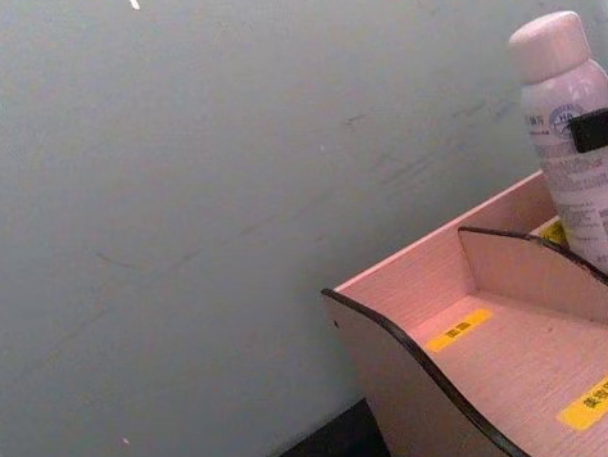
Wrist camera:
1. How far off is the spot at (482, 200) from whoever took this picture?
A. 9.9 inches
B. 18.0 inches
B.
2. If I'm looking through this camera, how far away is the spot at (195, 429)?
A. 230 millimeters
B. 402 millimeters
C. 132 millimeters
B.
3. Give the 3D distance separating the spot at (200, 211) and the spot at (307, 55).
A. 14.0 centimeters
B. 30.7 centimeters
A.
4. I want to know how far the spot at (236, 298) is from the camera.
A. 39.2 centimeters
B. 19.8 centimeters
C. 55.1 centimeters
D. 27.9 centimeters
A.
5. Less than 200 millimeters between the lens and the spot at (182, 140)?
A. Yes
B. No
B.
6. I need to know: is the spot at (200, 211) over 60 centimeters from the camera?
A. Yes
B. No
B.
